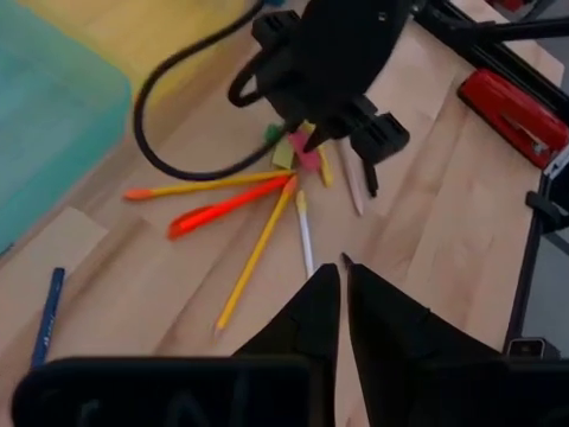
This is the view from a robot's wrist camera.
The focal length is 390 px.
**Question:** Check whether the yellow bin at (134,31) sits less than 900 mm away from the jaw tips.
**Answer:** Yes.

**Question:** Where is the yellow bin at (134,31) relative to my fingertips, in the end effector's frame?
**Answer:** Left by 208 mm; up by 105 mm; forward by 368 mm.

